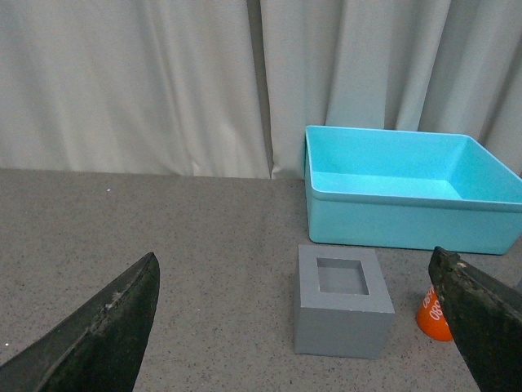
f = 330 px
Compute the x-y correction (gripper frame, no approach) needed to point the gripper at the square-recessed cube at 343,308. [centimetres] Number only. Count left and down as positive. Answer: [-7.1, 17.9]
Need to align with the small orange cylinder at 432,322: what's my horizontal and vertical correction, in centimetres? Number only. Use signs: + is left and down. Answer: [-18.7, 23.8]
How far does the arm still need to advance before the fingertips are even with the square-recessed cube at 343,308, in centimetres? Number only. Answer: 14.1
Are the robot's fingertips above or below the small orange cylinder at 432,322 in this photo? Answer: above
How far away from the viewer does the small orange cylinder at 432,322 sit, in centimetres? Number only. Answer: 36.9
